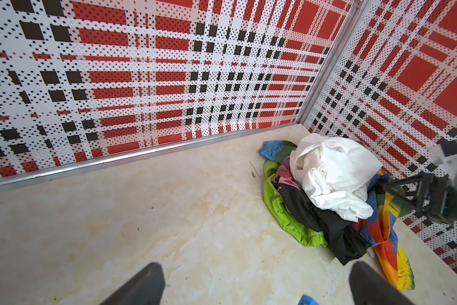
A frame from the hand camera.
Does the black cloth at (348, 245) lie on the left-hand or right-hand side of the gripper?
Right.
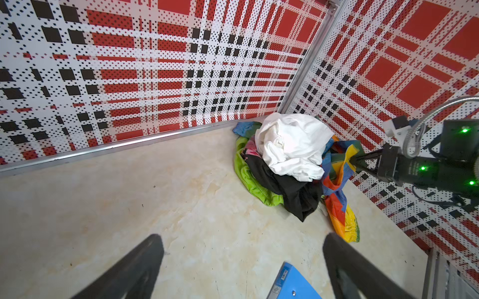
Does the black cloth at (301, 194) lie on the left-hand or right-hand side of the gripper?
Right.
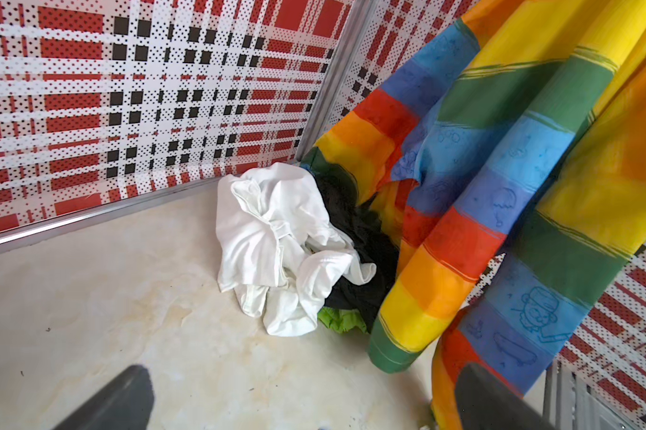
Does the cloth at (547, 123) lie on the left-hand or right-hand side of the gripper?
Right.
